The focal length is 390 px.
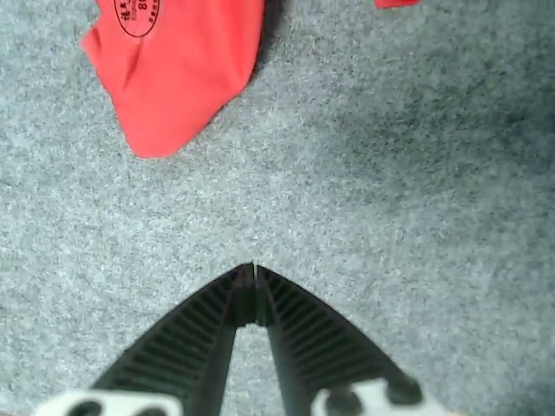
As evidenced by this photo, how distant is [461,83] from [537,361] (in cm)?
14.3

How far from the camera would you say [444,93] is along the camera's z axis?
0.179 m

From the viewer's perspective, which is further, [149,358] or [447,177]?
[447,177]

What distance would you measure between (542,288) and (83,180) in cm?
24.4

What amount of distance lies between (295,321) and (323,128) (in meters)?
0.114

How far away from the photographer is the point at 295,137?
194mm

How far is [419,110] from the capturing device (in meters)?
0.182

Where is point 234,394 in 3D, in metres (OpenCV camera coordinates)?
(-0.025, 0.110, 0.233)

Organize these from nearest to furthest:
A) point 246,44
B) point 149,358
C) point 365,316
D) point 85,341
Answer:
point 149,358
point 246,44
point 365,316
point 85,341

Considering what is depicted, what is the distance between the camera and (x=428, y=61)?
0.582 ft

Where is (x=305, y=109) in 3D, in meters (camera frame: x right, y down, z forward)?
(0.014, -0.048, 0.190)

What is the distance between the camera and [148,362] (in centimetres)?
8.6

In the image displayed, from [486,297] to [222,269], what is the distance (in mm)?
136

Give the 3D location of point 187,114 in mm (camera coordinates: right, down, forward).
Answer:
(-42, -45, 189)

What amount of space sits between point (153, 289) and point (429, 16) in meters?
0.198

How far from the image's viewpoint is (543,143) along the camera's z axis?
0.177 metres

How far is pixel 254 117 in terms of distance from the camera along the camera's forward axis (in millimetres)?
195

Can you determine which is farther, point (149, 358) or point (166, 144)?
point (166, 144)

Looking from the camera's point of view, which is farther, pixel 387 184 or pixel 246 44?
pixel 387 184

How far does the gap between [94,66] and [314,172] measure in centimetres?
11.6

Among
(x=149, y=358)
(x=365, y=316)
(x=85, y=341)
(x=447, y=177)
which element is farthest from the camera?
(x=85, y=341)

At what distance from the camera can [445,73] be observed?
17.7 cm

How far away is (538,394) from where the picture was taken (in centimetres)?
19.9
